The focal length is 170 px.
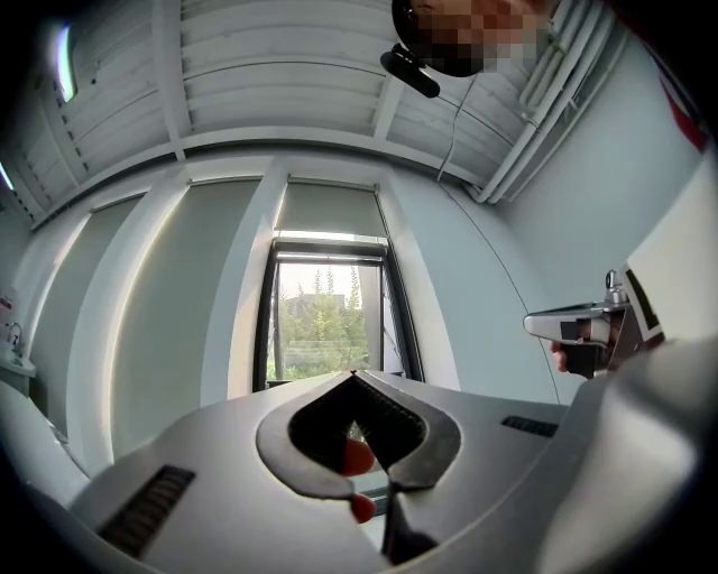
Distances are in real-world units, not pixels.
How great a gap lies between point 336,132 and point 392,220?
82.3 cm

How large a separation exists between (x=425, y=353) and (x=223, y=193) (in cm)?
170.3

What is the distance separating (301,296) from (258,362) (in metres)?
0.484

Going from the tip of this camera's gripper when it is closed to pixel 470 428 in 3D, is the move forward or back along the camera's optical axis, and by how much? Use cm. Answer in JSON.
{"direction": "back", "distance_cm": 6.8}

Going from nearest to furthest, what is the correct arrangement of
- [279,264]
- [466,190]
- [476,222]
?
1. [279,264]
2. [476,222]
3. [466,190]

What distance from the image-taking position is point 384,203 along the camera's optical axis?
1237mm

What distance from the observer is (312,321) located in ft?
3.336

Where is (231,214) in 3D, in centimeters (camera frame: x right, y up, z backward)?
(-82.5, 47.6, -92.4)

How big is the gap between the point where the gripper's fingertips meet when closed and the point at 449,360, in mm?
621

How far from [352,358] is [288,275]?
66.2cm

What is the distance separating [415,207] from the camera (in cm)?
100.9

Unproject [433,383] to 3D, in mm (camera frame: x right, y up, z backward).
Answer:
(333, -423, -639)

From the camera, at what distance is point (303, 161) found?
3.609 feet

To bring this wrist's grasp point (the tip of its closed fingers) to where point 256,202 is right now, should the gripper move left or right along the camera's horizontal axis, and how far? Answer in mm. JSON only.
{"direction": "left", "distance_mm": 505}

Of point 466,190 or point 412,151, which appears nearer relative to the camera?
point 412,151

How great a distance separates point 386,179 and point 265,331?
1.318m

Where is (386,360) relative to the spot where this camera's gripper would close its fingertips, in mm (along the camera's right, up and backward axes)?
(186, -431, -937)

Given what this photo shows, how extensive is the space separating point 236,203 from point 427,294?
1344 mm

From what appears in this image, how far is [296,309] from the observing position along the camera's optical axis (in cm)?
100.8

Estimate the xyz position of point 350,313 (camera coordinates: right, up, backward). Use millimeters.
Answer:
(-40, -175, -1088)

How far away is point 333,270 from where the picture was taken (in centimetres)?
111.6

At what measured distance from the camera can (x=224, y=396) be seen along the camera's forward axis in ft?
1.139

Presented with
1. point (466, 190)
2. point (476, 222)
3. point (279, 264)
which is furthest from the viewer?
point (466, 190)

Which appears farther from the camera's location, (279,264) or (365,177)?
(365,177)

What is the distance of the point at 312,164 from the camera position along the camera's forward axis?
112.4 cm

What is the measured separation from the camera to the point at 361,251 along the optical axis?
1052 mm
